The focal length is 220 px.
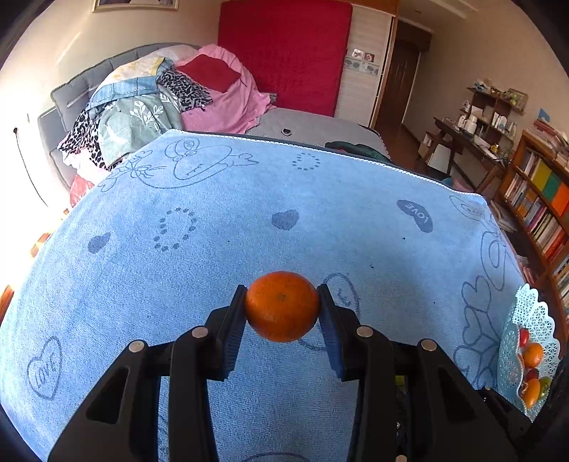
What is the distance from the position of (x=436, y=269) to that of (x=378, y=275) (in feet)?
0.314

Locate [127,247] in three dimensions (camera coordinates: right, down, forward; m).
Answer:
(-0.175, 0.014, 0.202)

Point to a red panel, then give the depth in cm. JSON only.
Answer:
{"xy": [285, 53], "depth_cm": 211.9}

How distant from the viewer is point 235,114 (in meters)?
1.284

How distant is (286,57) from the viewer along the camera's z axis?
2.148 metres

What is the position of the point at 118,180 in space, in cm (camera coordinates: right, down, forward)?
(-27.2, -9.0, 28.2)

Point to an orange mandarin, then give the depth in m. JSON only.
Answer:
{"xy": [282, 306], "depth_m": 0.099}

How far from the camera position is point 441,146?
1.983 meters

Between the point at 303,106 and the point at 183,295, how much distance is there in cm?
297.6

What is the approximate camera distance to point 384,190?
13.54 inches

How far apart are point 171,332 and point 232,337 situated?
0.352 ft

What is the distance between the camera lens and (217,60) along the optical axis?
1.319 meters

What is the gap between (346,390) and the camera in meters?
0.137

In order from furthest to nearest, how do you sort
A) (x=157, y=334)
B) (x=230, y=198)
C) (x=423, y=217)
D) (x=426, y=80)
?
(x=426, y=80) > (x=423, y=217) > (x=230, y=198) > (x=157, y=334)

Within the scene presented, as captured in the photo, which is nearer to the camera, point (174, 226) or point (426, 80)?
point (174, 226)

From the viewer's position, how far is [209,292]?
7.30 inches

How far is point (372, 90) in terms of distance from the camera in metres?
2.472

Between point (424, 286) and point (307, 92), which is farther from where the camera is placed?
point (307, 92)

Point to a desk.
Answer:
(469, 142)

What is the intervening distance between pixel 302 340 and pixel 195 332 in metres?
0.114

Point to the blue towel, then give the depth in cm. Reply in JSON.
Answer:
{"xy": [213, 249], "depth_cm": 21.8}
